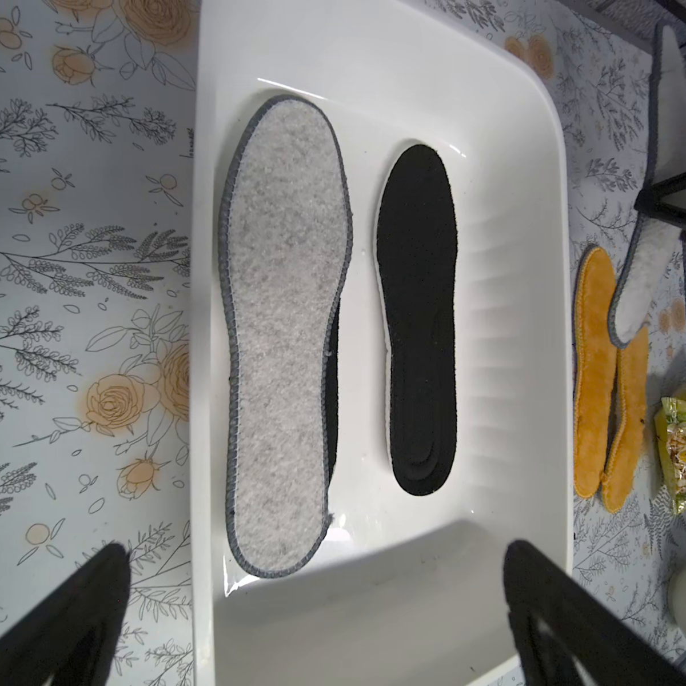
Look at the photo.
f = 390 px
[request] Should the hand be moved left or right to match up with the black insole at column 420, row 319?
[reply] To grasp the black insole at column 420, row 319, the jaws have to slide right.
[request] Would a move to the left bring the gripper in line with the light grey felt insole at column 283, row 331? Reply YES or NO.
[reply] YES.
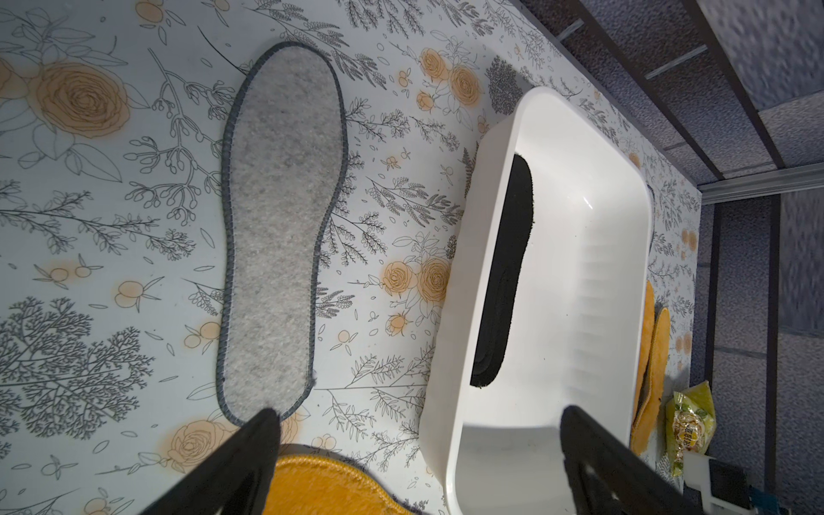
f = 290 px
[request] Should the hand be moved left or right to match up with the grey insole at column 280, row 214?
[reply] To grasp the grey insole at column 280, row 214, the jaws have to slide left.
